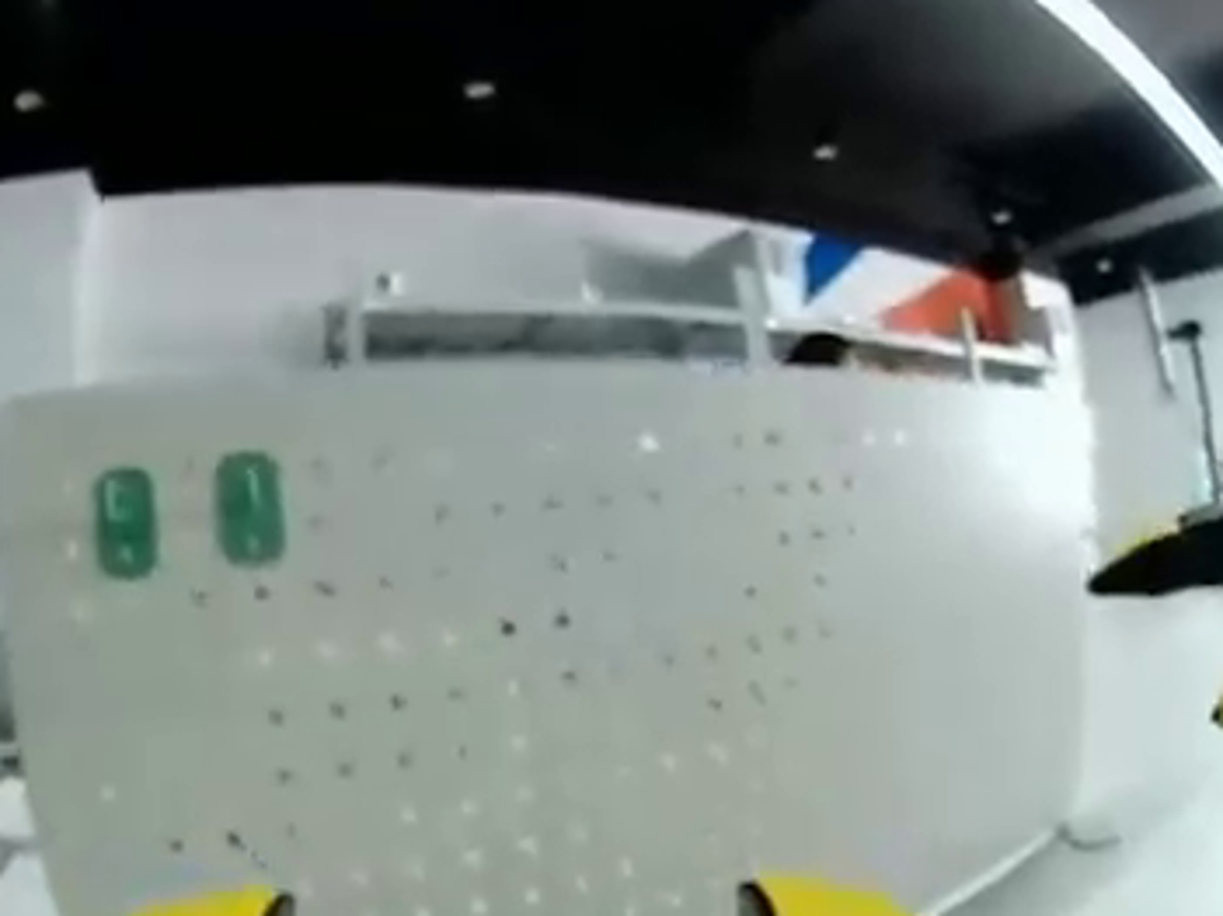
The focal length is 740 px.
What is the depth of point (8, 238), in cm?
209.4
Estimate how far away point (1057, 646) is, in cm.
46.0
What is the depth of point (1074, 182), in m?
2.820
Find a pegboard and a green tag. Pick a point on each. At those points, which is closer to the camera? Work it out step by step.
Pegboard: pixel (608, 642), depth ≈ 33.4 cm
Green tag: pixel (252, 503), depth ≈ 28.7 cm
Compare the depths: 28.7 < 33.4
Closer: green tag
